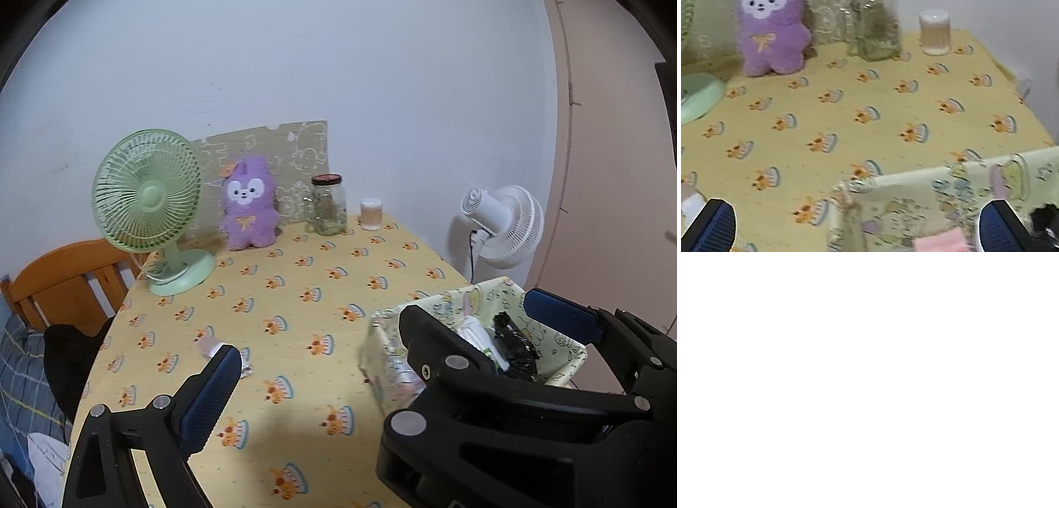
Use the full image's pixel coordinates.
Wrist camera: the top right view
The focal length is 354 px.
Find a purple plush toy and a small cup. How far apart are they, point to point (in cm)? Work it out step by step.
Purple plush toy: pixel (771, 19), depth ≈ 59.8 cm
Small cup: pixel (935, 33), depth ≈ 60.5 cm
Gap in the image plane ≈ 29.2 cm
Depth gap = 60.5 − 59.8 = 0.7 cm
Distance = √(gap in the image plane² + depth gap²) = √(29.2² + 0.7²) = 29.2 cm
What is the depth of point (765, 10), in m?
0.597
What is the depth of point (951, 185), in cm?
24.3
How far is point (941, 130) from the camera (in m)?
0.437
